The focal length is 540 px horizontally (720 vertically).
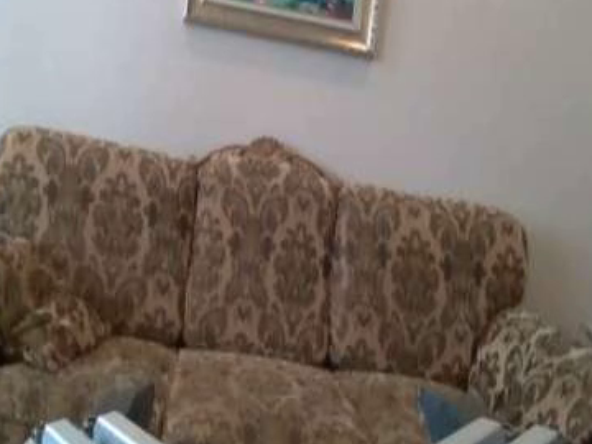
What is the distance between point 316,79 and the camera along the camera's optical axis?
226.2cm

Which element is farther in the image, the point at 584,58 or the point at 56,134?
the point at 584,58

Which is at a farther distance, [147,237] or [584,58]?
[584,58]

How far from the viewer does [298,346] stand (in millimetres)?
1938

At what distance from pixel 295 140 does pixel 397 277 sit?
61.3cm

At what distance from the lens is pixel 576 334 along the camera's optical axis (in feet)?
7.54

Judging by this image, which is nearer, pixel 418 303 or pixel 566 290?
pixel 418 303

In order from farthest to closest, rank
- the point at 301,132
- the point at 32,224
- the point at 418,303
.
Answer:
the point at 301,132 → the point at 418,303 → the point at 32,224

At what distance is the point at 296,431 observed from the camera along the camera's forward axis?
1.39 m

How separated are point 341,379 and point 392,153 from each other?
0.81 meters

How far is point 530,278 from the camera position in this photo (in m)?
2.44

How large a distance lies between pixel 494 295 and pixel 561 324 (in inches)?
24.02

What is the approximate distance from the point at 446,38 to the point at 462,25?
82 mm

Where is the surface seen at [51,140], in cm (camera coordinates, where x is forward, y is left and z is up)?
(186.3, 87.9, 22.1)

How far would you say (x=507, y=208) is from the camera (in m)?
2.41

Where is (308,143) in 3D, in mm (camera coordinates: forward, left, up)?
(2272, -51, 249)

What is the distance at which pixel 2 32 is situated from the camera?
6.753 ft

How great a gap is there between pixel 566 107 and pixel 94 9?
80.04 inches

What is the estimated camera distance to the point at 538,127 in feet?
7.91

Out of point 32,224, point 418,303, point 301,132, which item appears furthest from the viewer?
point 301,132

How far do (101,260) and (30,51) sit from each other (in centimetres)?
77.1

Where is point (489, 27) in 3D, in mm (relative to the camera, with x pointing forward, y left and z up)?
(2351, -821, 625)

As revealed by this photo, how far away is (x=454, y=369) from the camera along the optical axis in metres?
2.01
